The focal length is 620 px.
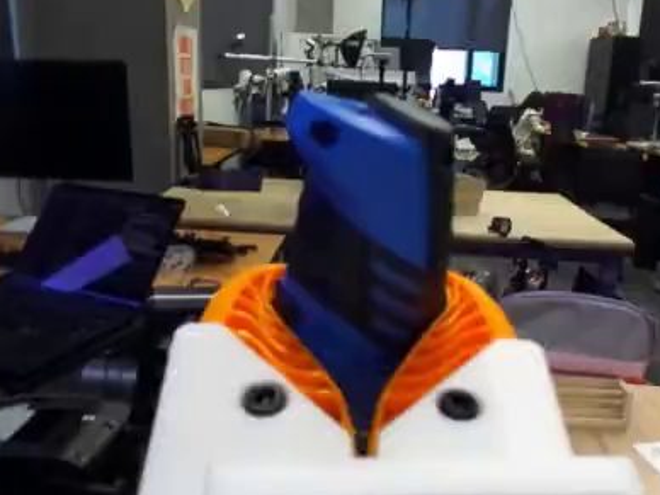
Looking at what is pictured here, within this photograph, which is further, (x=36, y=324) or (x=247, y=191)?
(x=247, y=191)

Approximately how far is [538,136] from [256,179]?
127.35 inches

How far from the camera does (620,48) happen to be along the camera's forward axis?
5.948 m

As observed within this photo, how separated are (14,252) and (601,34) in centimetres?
624.4

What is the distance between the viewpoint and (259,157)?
388.7 centimetres

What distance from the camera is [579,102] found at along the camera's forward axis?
5.345 meters

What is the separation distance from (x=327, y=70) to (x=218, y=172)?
10.145 ft

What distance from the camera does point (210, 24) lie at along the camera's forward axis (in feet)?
15.272

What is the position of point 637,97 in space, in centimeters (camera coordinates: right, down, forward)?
(257.1, -125.5, 510.2)

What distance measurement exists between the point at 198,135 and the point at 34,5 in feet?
3.098

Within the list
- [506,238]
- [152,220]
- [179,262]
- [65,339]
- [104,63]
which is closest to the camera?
[65,339]

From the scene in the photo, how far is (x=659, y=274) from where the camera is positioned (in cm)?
350.9

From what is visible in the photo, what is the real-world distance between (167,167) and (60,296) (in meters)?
2.013

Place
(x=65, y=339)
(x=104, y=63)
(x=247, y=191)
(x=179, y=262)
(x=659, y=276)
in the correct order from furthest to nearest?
1. (x=659, y=276)
2. (x=247, y=191)
3. (x=104, y=63)
4. (x=179, y=262)
5. (x=65, y=339)

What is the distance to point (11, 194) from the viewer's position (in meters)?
2.640

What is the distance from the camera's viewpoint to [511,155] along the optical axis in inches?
202.33

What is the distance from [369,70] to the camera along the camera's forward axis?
5.188 metres

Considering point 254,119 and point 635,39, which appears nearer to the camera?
point 254,119

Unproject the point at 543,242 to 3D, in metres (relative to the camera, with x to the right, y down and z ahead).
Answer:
(0.644, -0.016, 1.861)

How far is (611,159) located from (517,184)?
3.100 ft

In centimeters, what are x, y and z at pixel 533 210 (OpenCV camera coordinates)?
(73.6, -13.6, 222.9)

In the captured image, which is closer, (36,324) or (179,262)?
(36,324)

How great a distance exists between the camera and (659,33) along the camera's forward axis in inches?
238.24
